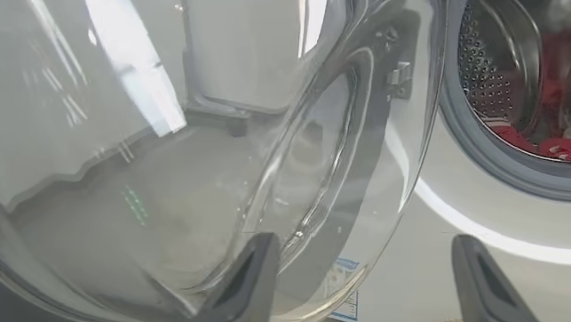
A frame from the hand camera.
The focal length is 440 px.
Say the depth of the point at (509, 182). (in centimeters) 45.1cm.
What distance separates the point at (511, 317) from the camera (centimeters)? 6.8cm.
How far away does the point at (410, 276) sit from the point where this was shot (centimeters)? 54.0cm.
What depth would a depth sensor at the camera report for the point at (484, 32) (centimeters)? 73.1cm.
